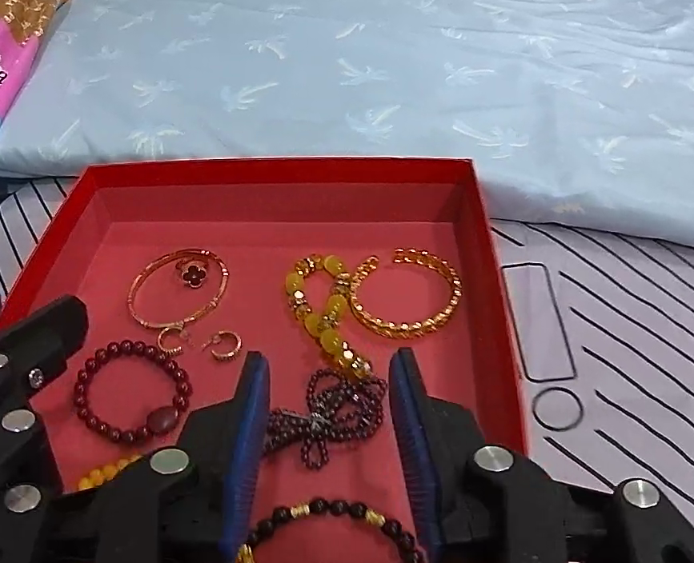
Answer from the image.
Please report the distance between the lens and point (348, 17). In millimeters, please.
Approx. 443 millimeters.
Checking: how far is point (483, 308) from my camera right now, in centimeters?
Approx. 23.1 centimeters.
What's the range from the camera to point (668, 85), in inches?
Approx. 14.5 inches.
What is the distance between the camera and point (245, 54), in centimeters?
Approx. 39.6 centimeters.
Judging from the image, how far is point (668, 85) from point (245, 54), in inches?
Approx. 15.6 inches.
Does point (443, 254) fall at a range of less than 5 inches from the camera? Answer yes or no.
No.
